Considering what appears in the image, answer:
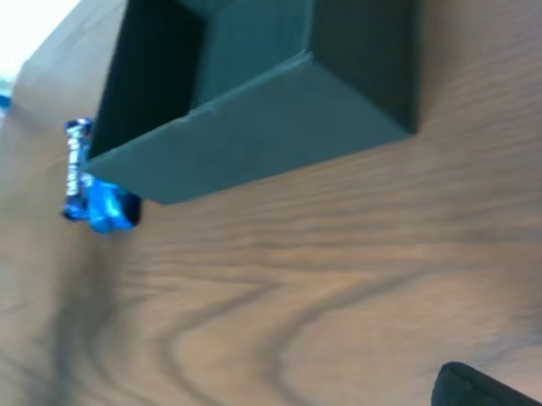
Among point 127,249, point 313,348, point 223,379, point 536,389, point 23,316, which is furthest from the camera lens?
point 23,316

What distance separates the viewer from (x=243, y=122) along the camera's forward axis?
0.25m

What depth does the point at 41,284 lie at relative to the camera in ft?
1.68

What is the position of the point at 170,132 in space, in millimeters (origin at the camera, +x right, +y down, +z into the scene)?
(-54, -38, 259)

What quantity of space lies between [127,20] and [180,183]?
0.13 metres

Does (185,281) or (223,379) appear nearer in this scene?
(223,379)

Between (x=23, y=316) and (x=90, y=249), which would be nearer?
(x=90, y=249)

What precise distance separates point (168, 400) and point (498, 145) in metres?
0.23

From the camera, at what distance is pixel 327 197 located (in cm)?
27.7

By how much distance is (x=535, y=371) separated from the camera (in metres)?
0.18

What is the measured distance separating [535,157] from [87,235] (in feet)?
1.26

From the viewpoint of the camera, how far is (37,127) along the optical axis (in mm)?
744

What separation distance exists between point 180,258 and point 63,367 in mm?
173

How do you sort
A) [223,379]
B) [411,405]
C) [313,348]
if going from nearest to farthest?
1. [411,405]
2. [313,348]
3. [223,379]

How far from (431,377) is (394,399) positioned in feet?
0.06

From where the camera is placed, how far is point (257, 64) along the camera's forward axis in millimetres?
349

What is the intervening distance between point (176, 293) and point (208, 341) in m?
0.05

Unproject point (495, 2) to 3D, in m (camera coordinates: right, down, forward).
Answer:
(0.101, -0.092, 0.251)

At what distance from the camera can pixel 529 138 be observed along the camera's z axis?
0.22m

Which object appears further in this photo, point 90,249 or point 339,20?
point 90,249

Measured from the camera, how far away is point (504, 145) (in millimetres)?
222

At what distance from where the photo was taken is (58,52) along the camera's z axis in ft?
2.64

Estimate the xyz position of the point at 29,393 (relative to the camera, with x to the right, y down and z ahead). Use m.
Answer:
(-0.234, 0.185, 0.443)
